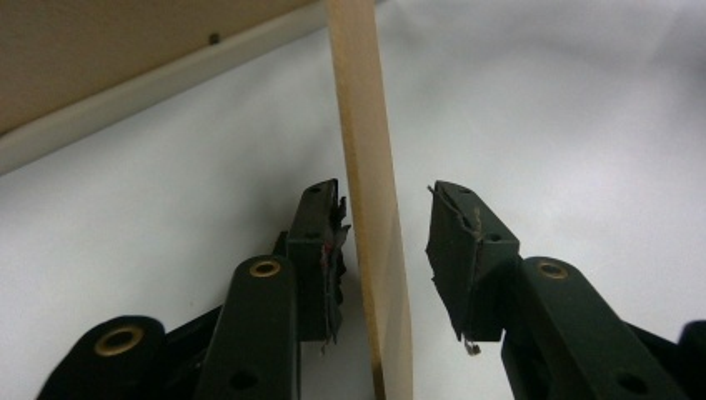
The image puts the spot at pixel column 305, row 220 at a depth of 8.4 centimeters.
The Euclidean distance from the spot at pixel column 630, row 305 to the spot at pixel column 638, row 85 measures 13.7 centimeters.
The z-distance from the camera to the spot at pixel column 512, row 102 is 19.8 centimeters.
